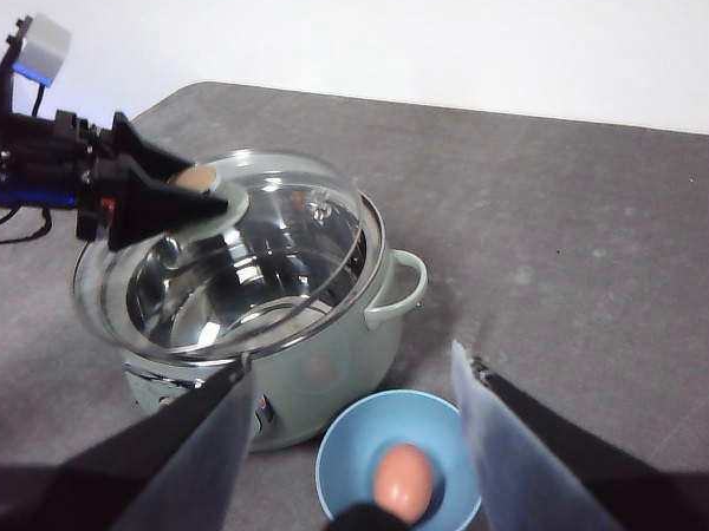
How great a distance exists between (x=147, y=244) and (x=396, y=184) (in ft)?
1.150

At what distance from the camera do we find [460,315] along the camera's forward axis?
0.540m

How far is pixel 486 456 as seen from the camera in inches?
4.30

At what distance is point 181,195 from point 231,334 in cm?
19.1

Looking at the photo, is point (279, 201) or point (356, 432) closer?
point (356, 432)

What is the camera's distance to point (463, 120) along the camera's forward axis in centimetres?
81.6

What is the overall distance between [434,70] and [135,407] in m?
0.635

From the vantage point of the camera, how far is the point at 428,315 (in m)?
0.545

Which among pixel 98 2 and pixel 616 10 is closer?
pixel 616 10

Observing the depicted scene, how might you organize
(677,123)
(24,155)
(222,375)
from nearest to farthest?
(222,375)
(24,155)
(677,123)

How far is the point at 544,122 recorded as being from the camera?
0.780 m

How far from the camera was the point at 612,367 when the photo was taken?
470mm

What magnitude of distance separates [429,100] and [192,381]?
64.9 centimetres

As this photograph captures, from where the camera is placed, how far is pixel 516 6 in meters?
0.706

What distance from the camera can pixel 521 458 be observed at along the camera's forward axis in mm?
93

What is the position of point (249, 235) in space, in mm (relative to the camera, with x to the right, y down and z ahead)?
(-104, -30, 532)

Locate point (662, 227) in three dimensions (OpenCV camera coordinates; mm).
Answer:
(339, -42, 587)
